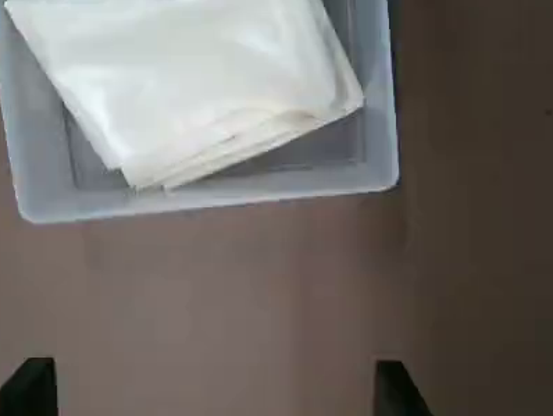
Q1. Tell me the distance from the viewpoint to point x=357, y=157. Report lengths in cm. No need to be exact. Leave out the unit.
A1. 54

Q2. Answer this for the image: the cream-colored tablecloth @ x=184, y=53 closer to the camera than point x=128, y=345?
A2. yes

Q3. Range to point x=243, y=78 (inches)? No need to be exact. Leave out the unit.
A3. 17

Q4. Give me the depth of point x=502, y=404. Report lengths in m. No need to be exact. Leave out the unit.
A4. 0.59

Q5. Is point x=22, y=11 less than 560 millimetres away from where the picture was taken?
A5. yes

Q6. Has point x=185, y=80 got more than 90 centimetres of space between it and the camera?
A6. no

